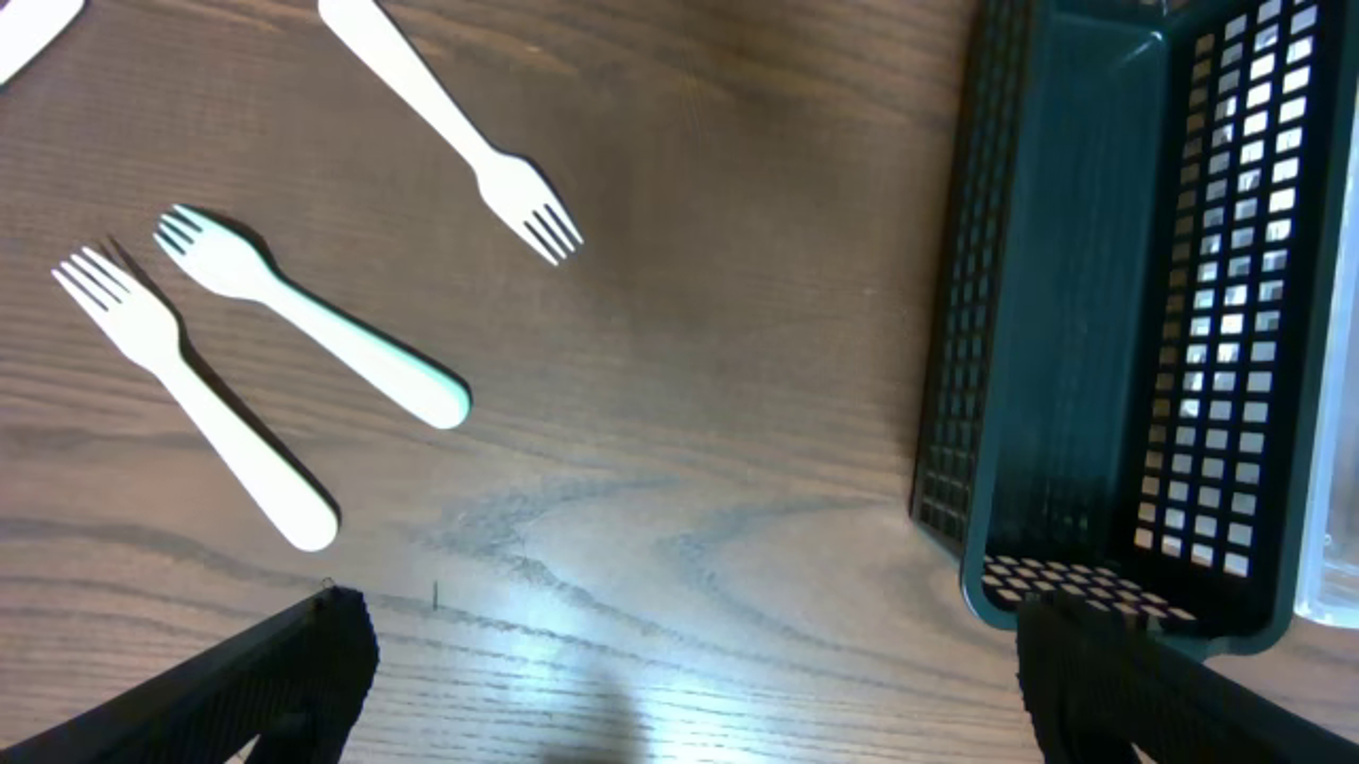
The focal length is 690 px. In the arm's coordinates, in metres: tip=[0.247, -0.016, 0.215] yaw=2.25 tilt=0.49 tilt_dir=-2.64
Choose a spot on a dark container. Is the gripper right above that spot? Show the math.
Dark container: at (1105, 298)
Spot straight below the gripper: (637, 467)
Gap right in the picture ~ 0.229 m
Gap up in the picture ~ 0.083 m
Picture right, in the arm's axes = (cos(yaw), sin(yaw)) = (cos(2.25), sin(2.25)) = (-0.628, 0.778)
Picture up, in the arm's axes = (-sin(yaw), cos(yaw)) = (-0.778, -0.628)
Move = gap right * picture right + gap up * picture up = 0.229 * (-0.628, 0.778) + 0.083 * (-0.778, -0.628) = (-0.208, 0.126) m
New position = tip + move = (0.247, -0.016) + (-0.208, 0.126) = (0.039, 0.110) m
Length of the move = sqrt((-0.208)**2 + 0.126**2) = 0.243 m
Lined up (within 0.02 m)? 0.243 >= 0.02, so no
